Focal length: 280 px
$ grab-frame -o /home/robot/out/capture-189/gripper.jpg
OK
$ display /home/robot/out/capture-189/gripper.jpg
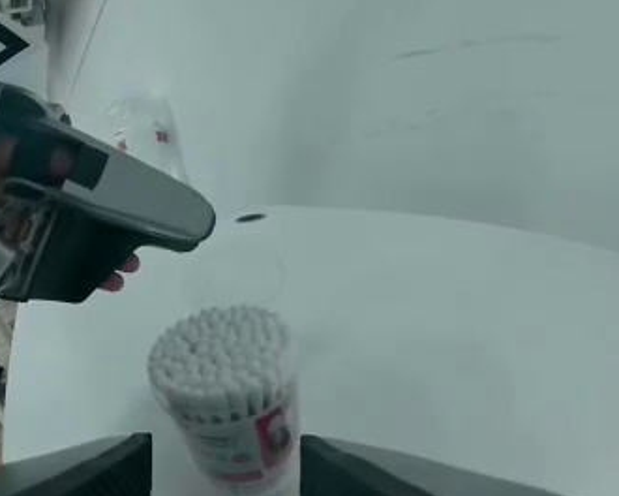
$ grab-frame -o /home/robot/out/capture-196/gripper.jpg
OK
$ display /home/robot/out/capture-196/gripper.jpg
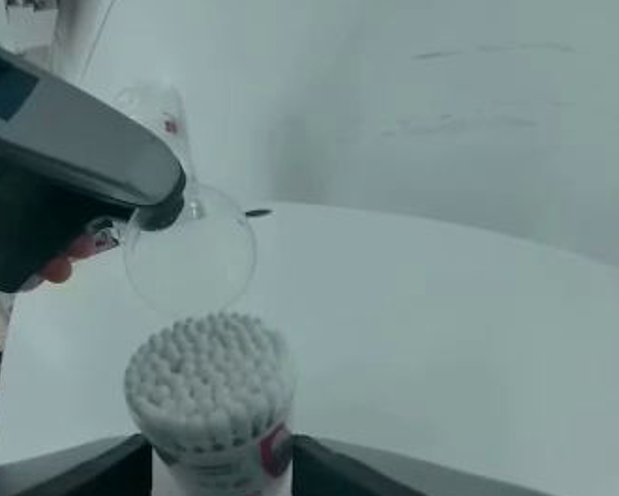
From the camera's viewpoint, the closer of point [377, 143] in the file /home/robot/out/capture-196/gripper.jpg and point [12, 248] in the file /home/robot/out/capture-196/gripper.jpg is point [12, 248] in the file /home/robot/out/capture-196/gripper.jpg.
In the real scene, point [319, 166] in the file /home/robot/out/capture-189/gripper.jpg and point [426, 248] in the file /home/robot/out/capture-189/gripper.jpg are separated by 56.7cm, point to point.
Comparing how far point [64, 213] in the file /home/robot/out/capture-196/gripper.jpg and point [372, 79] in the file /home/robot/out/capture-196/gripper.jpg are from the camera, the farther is point [372, 79] in the file /home/robot/out/capture-196/gripper.jpg.
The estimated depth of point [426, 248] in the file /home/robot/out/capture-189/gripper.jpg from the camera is 37.7cm.
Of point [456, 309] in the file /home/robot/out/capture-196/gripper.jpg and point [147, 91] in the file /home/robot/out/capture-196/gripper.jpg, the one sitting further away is point [147, 91] in the file /home/robot/out/capture-196/gripper.jpg.
